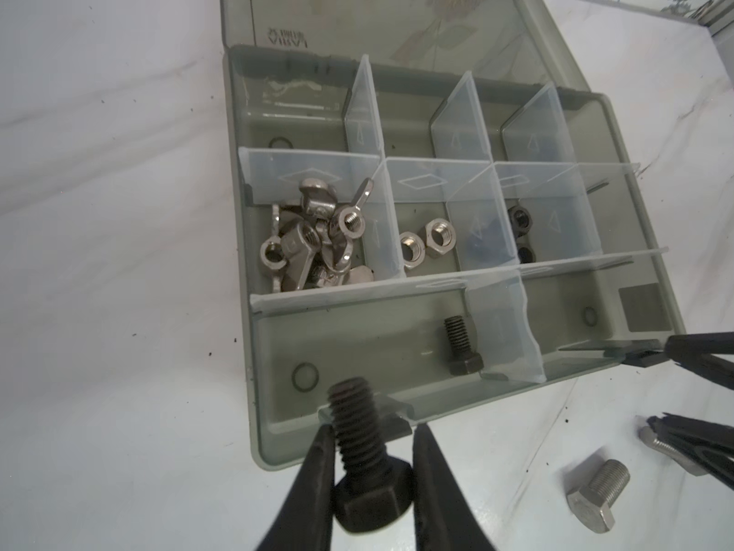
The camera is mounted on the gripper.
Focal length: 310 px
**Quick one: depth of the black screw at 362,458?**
8.6 centimeters

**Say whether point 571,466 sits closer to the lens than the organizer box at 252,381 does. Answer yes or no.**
no

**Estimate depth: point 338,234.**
17.6 centimeters

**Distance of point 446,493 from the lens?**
6.7 centimeters

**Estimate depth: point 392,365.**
20.2 centimeters

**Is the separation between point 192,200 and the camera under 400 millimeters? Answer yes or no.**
yes

